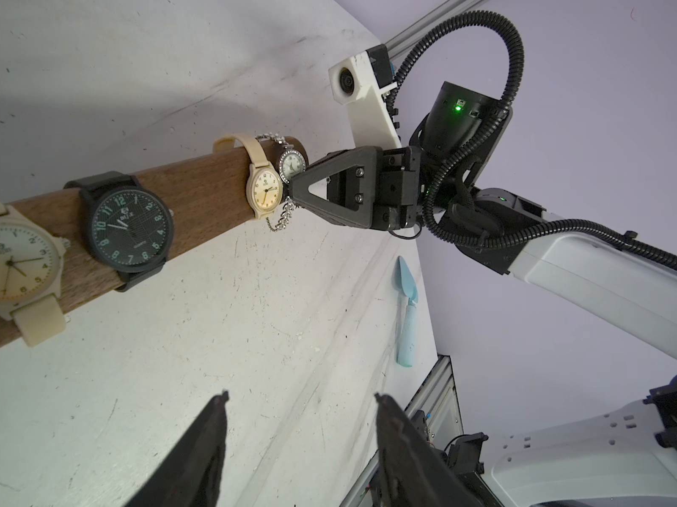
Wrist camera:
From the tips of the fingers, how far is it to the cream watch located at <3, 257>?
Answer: 0.123 m
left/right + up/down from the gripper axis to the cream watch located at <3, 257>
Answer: Left: 0.112 m and up: 0.038 m
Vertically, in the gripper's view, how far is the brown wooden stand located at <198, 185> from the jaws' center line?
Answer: Up: 0.042 m
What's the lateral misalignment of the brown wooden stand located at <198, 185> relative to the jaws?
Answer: Left: 0.066 m
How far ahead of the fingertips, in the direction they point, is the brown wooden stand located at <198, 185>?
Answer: 0.112 m
